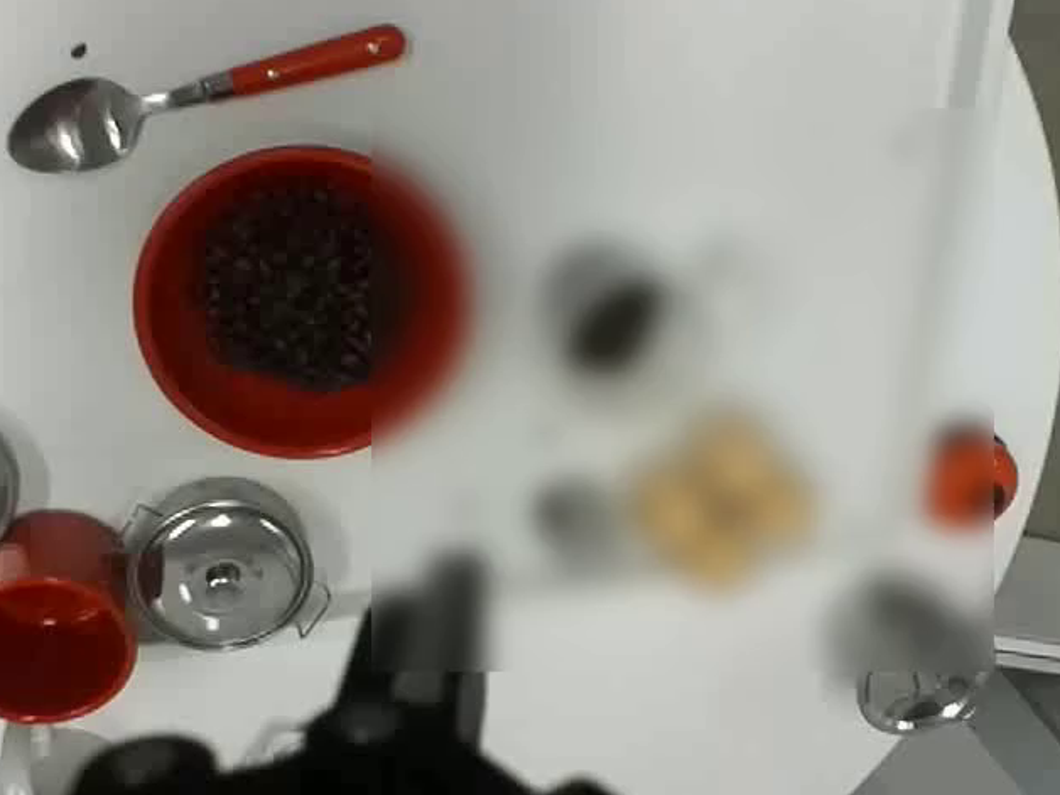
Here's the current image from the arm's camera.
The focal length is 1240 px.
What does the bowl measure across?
The bowl has a width of 16.4 cm.
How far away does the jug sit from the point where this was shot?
The jug sits 71.4 cm from the camera.
